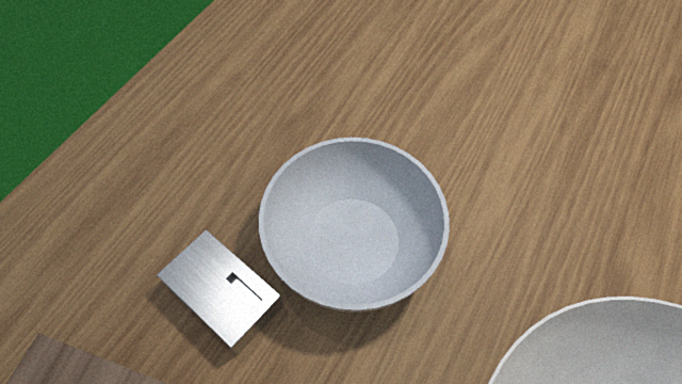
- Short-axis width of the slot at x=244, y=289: 0.6 cm
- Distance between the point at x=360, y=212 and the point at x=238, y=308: 10.6 cm
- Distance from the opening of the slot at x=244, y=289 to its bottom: 0.8 cm
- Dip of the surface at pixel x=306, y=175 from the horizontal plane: 63°
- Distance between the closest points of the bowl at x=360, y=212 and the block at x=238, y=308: 0.9 cm
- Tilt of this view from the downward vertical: 29°
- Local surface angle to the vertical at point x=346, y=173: 38°
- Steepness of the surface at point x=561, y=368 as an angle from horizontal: 52°
